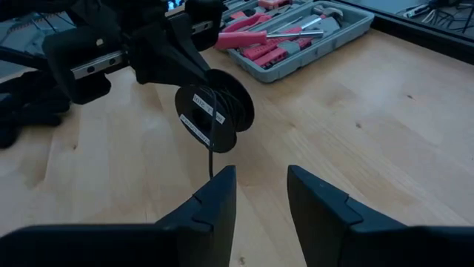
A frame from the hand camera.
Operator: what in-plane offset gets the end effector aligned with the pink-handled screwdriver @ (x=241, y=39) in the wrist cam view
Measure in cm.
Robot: left 0.7 centimetres; up 6.3 centimetres
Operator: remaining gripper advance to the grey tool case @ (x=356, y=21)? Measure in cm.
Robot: 31.1 centimetres
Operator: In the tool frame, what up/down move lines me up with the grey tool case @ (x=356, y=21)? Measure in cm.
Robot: up 9.0 centimetres
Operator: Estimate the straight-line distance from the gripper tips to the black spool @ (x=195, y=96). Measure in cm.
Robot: 12.3 centimetres
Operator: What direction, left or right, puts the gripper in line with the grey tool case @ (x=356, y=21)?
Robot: right
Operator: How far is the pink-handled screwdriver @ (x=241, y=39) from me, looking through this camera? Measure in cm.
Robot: 36.5 centimetres
